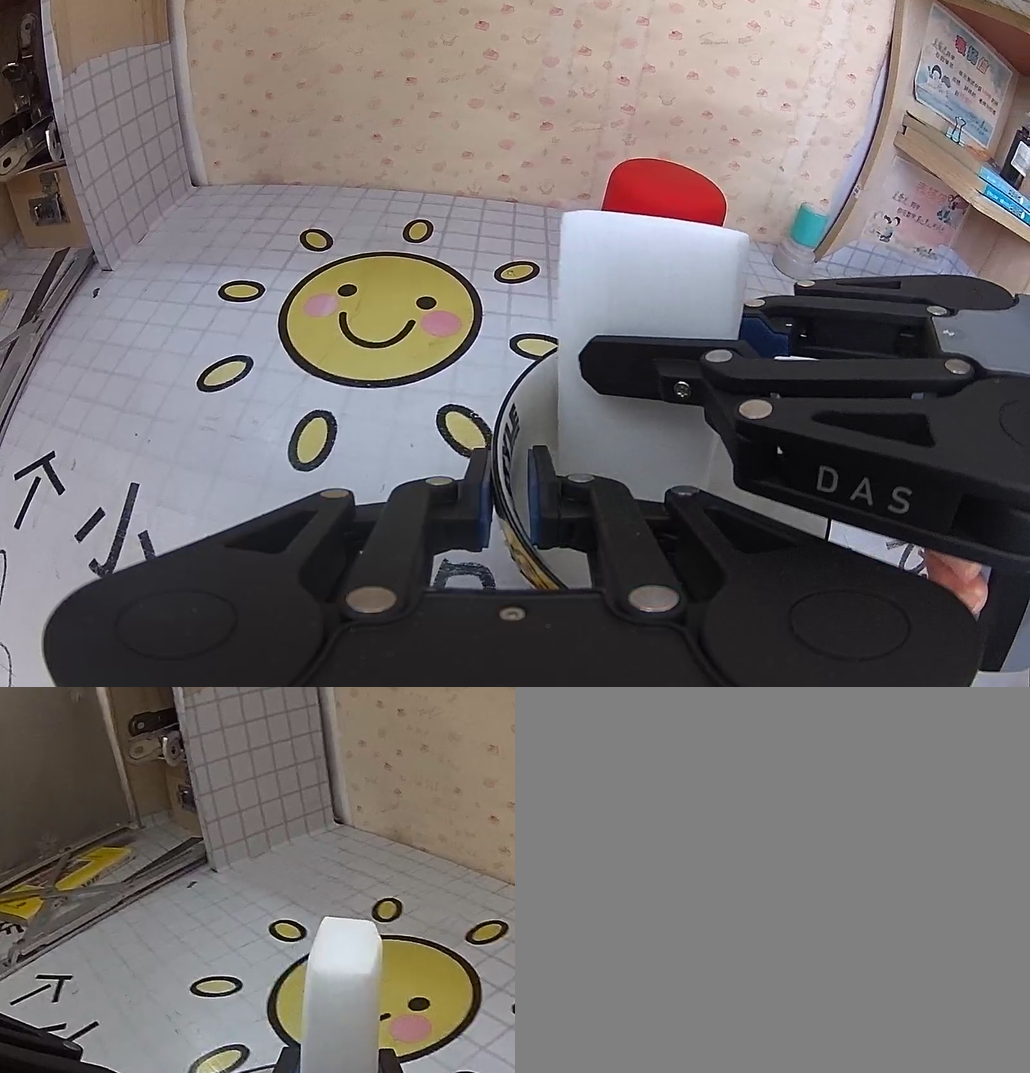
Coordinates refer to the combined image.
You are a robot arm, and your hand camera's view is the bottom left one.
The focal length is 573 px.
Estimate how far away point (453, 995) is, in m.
0.315
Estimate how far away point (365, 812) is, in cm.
53.4
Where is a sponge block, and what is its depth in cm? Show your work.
Position in the image: (342, 1038)
Endpoints: (300, 1066), (377, 1067)
Size in the image = √((377 − 300)² + (1067 − 1066)²) = 77 px
Physical size ≈ 1.5 cm
Distance = focal length × physical size ÷ size in the image = 573 × 1.5 ÷ 77 = 11.2 cm
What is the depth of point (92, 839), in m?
0.607
